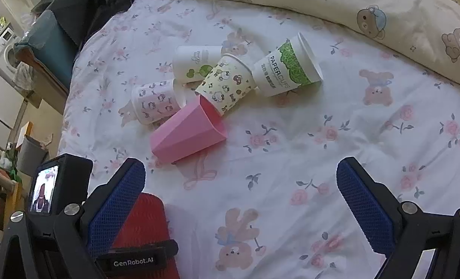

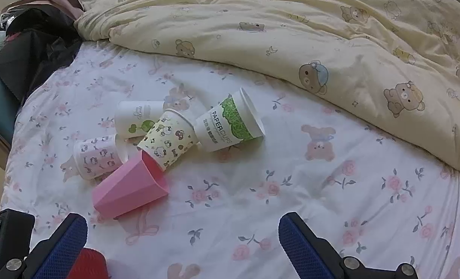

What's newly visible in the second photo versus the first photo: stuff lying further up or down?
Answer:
up
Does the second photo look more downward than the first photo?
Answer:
no
